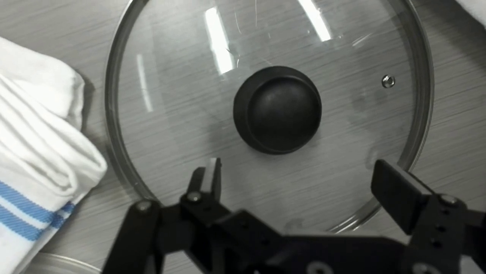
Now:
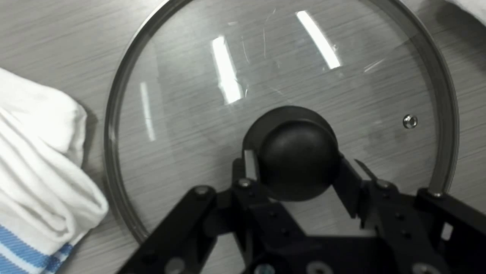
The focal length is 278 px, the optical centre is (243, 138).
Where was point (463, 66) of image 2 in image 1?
[439, 38]
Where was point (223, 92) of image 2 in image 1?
[214, 62]
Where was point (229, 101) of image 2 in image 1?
[220, 71]
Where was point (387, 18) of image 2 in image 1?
out of view
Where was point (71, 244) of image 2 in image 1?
[73, 203]
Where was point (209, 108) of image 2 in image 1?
[201, 77]
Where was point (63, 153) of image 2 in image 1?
[64, 118]
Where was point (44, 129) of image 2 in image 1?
[45, 95]
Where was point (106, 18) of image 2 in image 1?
out of view
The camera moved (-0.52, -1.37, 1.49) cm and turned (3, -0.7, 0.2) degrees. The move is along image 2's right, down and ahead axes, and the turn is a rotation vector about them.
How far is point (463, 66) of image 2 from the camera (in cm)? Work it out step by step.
Same point in image 1: (439, 38)
Lens distortion: small
Corrected for the turn = (439, 38) rotated by (-3, 0.7, -0.2) degrees = (440, 53)
Shift in x = 440 - 463 = -23 px
Pixels from centre = 440 - 243 = 197 px
Depth = (focal length * move right - pixels from centre * move ahead) / shift = (278 * (-0.52) - 197 * 1.49) / (-23) = (-144.56 - 293.53) / (-23) = -438.09 / (-23) = 19.0 cm
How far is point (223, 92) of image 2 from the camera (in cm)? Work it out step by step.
Same point in image 1: (214, 62)
Lens distortion: small
Corrected for the turn = (214, 62) rotated by (-3, 0.7, -0.2) degrees = (218, 78)
Shift in y = 78 - 92 = -14 px
Pixels from centre = 78 - 138 = -60 px
Depth = (focal length * move down - pixels from centre * move ahead) / shift = (278 * (-1.37) - (-60) * 1.49) / (-14) = (-380.86 - (-89.4)) / (-14) = -291.46 / (-14) = 20.8 cm
